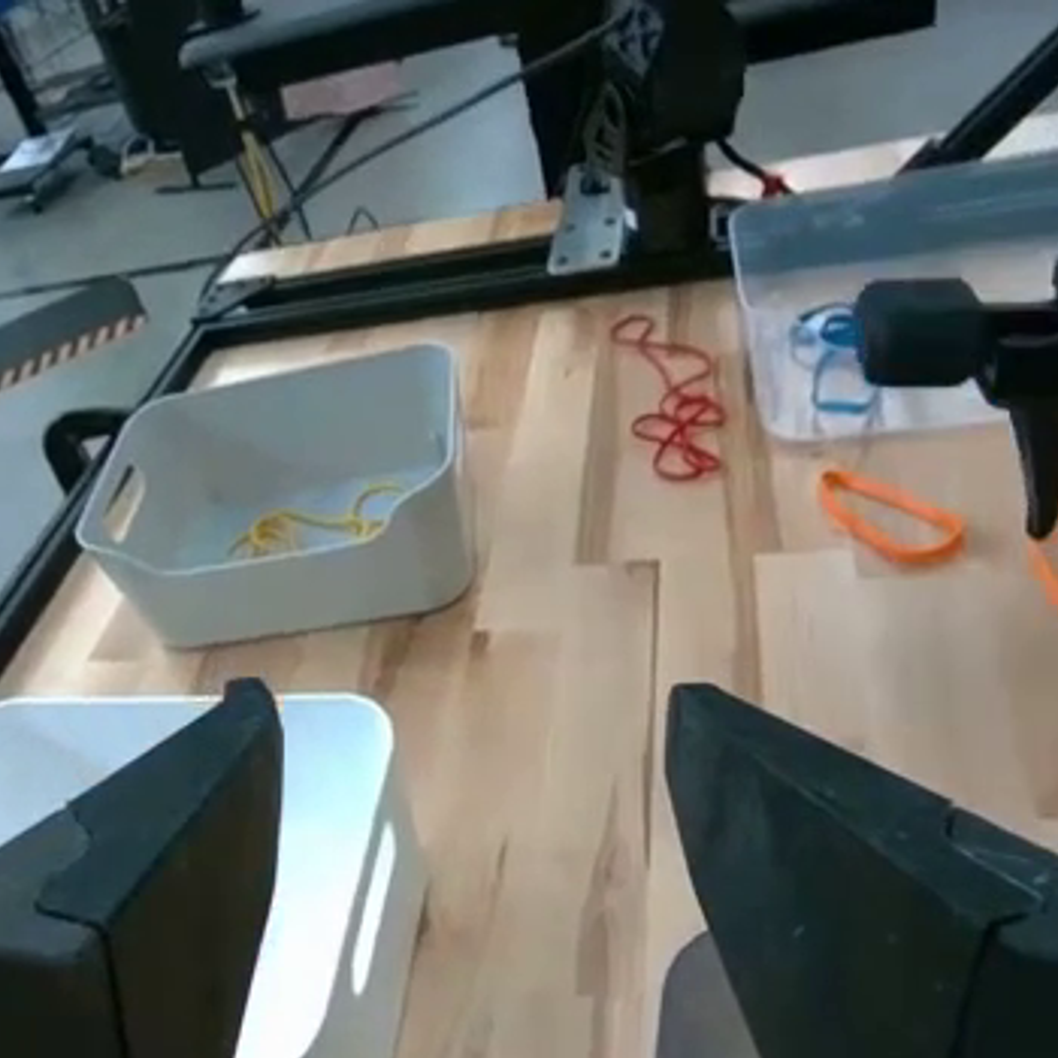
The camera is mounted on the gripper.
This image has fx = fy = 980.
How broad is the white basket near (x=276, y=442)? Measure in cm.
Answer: 19.8
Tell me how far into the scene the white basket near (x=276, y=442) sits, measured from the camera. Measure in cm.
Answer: 58.8
